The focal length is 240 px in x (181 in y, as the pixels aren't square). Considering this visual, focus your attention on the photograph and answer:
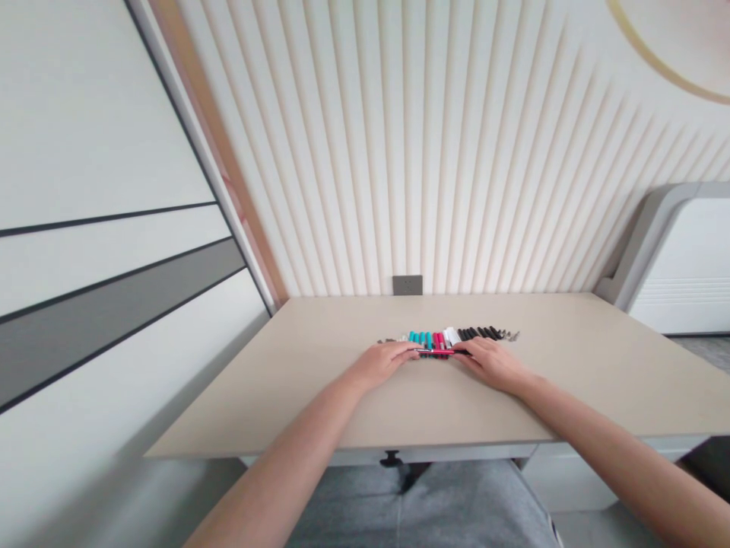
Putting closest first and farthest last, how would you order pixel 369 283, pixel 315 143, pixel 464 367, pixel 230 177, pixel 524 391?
pixel 524 391 → pixel 464 367 → pixel 315 143 → pixel 230 177 → pixel 369 283

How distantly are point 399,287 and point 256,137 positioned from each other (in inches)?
21.74

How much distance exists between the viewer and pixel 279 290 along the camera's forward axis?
78.2 cm

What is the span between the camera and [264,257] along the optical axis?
0.707 meters

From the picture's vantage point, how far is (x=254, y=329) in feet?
2.228

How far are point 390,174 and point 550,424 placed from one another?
641 millimetres

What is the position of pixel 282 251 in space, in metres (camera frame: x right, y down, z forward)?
(-0.210, -0.081, 0.690)

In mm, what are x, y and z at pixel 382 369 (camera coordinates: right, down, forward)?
(31, 203, 393)

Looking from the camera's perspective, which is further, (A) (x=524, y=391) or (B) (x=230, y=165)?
(B) (x=230, y=165)

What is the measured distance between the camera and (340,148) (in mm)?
509

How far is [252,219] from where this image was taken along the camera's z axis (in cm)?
63.8

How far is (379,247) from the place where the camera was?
64.4cm

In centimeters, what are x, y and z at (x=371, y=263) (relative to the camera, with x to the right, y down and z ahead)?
(2.0, -3.9, 67.7)

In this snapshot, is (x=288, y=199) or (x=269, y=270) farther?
(x=269, y=270)

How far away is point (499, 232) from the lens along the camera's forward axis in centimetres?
57.8

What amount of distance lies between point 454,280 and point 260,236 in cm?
54.1

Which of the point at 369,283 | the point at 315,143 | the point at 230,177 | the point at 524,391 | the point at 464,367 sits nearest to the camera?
the point at 524,391

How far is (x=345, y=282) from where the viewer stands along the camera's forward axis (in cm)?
73.0

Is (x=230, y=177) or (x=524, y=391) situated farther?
(x=230, y=177)

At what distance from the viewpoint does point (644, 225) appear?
480 mm

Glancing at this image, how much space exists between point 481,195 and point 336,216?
13.99 inches

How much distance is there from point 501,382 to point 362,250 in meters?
0.489

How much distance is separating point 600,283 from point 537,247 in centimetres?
29.1
